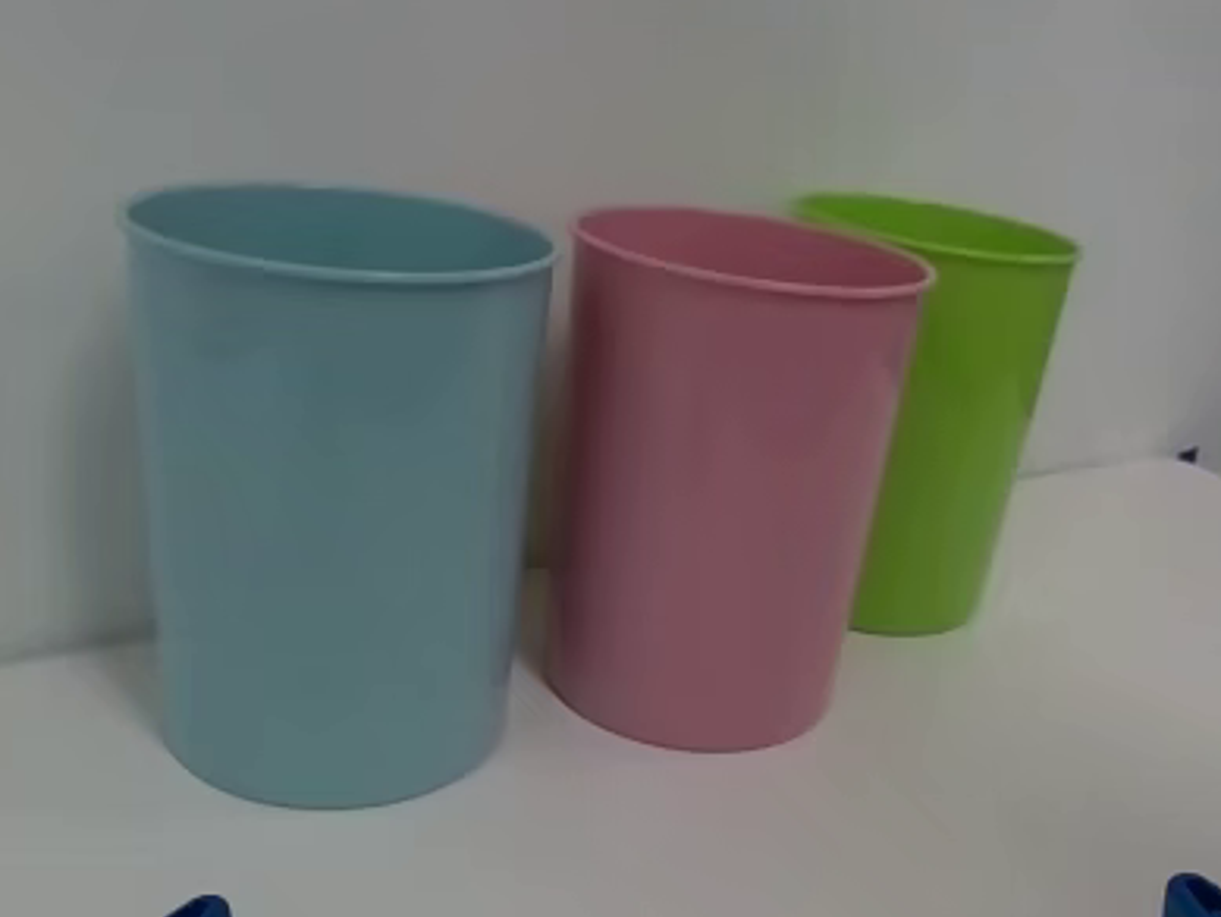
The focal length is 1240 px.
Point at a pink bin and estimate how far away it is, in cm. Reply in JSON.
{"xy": [729, 425], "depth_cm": 50.9}
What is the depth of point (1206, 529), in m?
0.94
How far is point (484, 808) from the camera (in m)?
0.52
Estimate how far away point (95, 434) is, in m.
0.55
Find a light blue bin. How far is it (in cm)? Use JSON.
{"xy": [337, 453], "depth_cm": 43.4}
